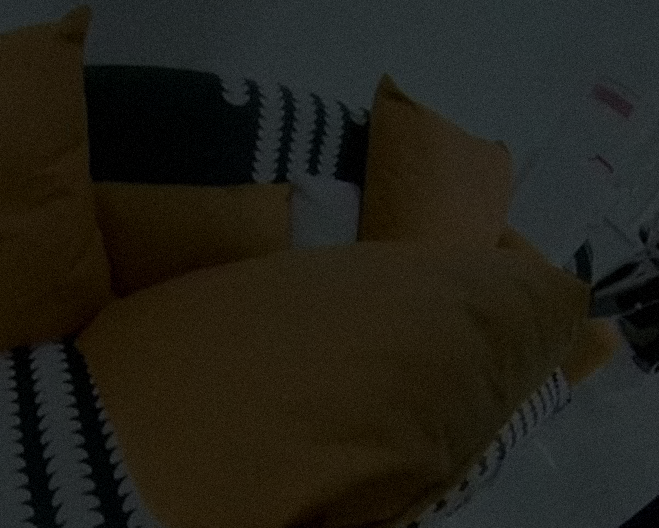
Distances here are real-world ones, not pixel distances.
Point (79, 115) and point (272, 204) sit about 33 cm from each other.
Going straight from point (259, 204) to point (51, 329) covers 37 cm.
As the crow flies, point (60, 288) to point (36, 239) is 6 cm.
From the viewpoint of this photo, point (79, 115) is 30 cm away.
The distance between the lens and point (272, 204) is 58 cm.
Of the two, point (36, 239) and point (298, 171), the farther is point (298, 171).
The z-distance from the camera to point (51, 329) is 30 cm.
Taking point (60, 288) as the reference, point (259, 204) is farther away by 26 cm.
